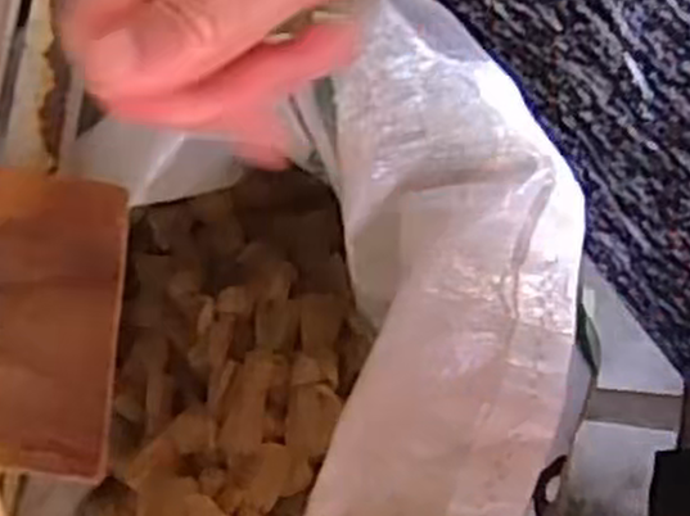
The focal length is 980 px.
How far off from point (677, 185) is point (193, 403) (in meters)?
0.236

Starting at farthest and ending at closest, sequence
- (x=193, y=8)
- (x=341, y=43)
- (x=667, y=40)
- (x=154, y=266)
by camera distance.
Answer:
(x=154, y=266) > (x=667, y=40) > (x=341, y=43) > (x=193, y=8)

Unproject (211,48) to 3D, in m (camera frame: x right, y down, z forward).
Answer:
(-0.031, -0.049, 0.227)

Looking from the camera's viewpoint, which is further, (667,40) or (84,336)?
(667,40)

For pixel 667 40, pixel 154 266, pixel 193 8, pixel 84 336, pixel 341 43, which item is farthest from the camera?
pixel 154 266

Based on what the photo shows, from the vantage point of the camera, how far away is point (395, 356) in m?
0.353

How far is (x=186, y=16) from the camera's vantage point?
22.2cm

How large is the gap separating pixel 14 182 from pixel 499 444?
0.635ft

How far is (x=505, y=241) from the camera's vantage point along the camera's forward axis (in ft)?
1.220

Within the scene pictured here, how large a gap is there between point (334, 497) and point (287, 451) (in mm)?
107

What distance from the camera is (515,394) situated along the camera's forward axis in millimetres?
360

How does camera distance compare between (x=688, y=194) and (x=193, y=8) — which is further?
(x=688, y=194)

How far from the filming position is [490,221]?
368 mm

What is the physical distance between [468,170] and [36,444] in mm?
186

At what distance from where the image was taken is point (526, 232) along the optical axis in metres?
0.375

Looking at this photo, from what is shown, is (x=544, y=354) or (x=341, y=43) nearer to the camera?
(x=341, y=43)

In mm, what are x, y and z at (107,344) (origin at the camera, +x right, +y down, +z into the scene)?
(-80, 29, 323)

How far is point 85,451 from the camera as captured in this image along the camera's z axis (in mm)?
313

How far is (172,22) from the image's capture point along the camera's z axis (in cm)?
22.2

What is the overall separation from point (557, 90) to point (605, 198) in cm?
5.2

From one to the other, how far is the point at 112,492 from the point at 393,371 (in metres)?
0.182

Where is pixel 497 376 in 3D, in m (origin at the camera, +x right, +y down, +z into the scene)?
(0.053, 0.042, 0.359)

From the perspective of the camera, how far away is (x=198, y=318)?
0.484m
